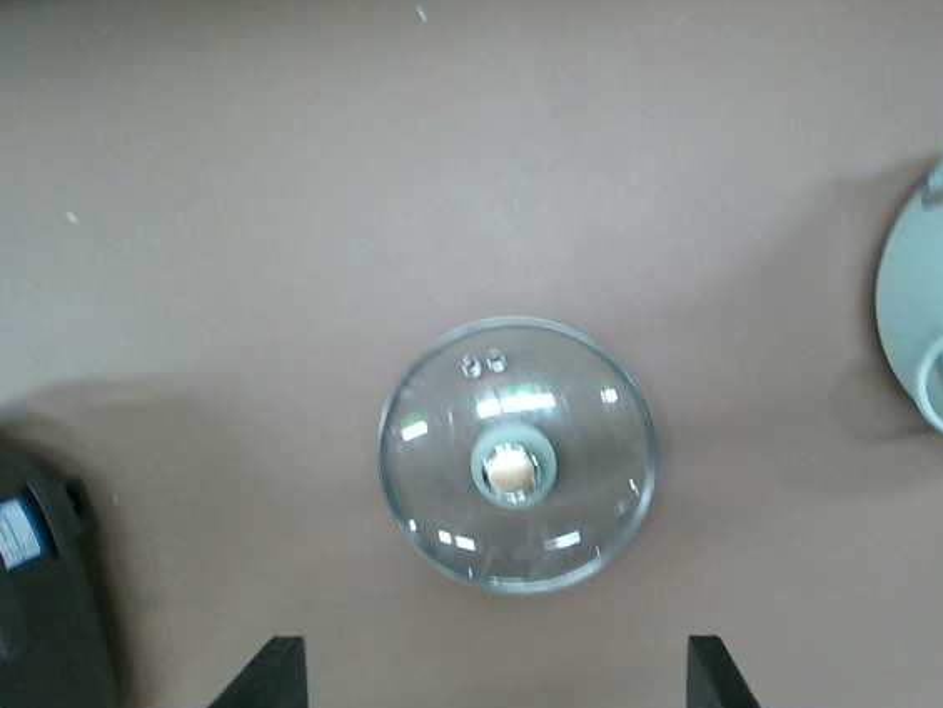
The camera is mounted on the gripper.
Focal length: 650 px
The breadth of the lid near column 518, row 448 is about 24 cm.
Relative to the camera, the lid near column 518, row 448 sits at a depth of 51 cm.
